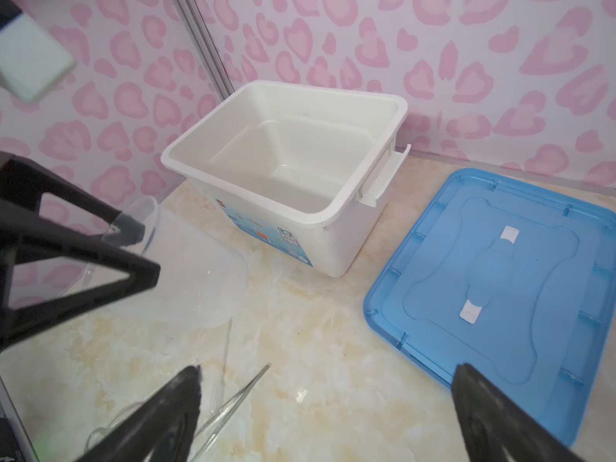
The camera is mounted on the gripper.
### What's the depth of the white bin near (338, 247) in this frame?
0.338 m

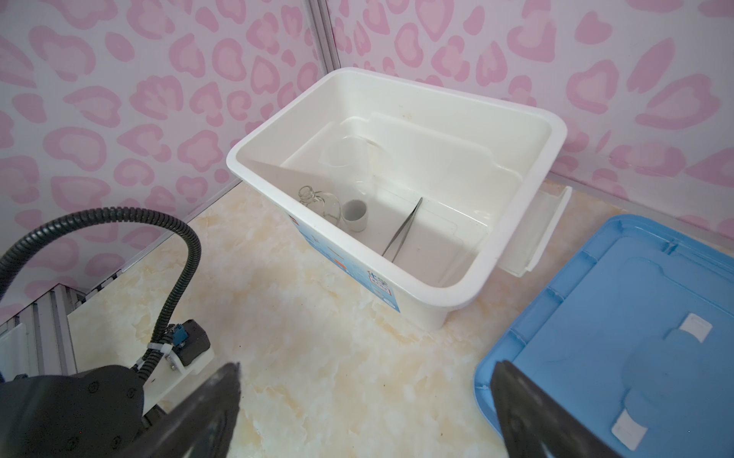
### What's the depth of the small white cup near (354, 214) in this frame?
0.430 m

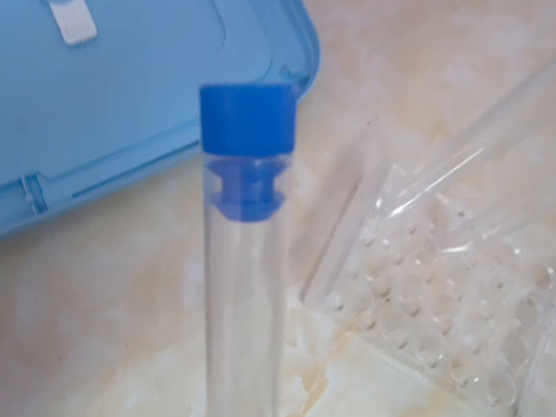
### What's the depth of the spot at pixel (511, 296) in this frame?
0.255 m

